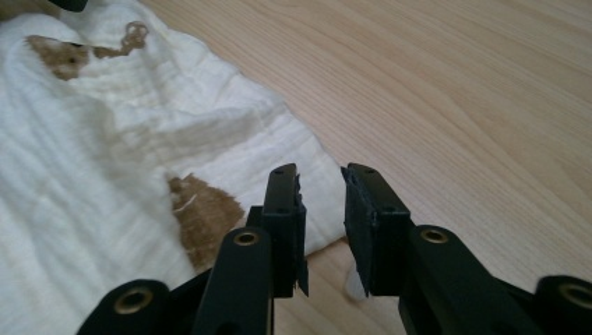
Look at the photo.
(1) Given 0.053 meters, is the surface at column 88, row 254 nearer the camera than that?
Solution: No.
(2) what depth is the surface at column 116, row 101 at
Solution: 0.169 meters.
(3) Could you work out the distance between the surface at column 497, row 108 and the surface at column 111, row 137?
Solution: 0.206 meters.
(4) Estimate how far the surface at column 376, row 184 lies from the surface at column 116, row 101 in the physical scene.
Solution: 0.155 meters.
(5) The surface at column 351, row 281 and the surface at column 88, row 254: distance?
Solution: 0.103 meters.
